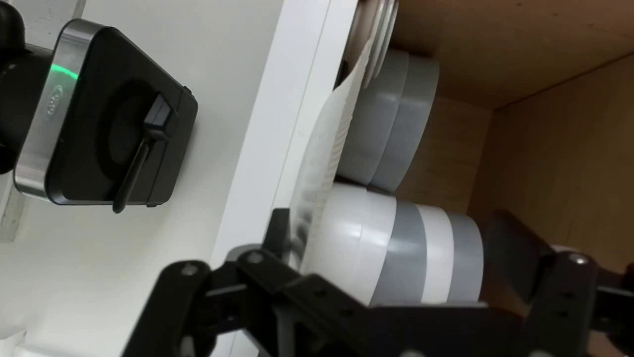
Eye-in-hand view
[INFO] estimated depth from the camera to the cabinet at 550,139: 419mm
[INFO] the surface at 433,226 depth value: 412mm
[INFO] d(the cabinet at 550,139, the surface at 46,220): 740mm
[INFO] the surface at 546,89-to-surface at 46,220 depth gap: 135mm
